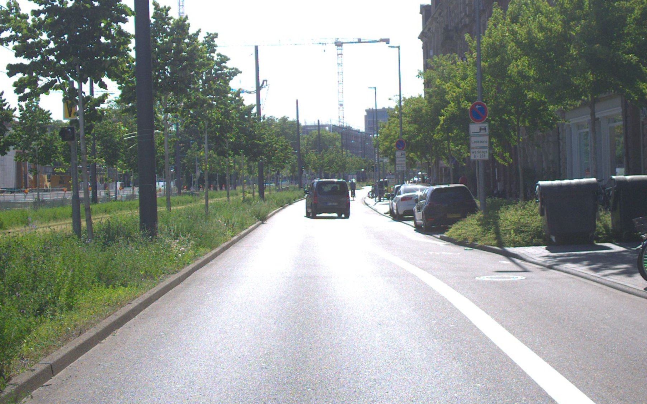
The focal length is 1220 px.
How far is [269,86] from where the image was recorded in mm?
73516

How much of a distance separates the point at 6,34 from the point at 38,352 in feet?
31.2

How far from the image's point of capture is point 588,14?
28.8m

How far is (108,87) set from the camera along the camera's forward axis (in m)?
18.5

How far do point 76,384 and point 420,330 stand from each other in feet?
14.7

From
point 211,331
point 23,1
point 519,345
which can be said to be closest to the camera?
point 519,345

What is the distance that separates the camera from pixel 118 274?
54.1 feet

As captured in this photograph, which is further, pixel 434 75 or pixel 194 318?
pixel 434 75

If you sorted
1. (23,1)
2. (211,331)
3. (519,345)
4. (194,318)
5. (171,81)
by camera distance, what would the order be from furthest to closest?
(171,81) > (23,1) > (194,318) > (211,331) > (519,345)

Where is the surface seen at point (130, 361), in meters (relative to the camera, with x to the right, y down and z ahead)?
(-1.67, 1.37, 10.56)

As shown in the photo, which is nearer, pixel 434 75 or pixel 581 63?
pixel 581 63

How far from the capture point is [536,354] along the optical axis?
1088 cm

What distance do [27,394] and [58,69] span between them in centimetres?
1125

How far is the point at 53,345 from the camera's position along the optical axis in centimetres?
1073

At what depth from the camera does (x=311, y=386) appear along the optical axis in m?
9.27

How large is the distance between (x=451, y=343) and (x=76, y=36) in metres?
9.25

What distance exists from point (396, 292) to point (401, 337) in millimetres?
4959

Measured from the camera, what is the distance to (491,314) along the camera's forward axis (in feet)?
46.4

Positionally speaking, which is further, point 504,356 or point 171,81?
point 171,81

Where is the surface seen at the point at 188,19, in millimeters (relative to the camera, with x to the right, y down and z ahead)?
(-3146, -4250, 28543)

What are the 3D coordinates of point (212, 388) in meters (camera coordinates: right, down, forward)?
(-0.83, 1.39, 9.15)

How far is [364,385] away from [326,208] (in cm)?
4735

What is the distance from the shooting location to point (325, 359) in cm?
1064
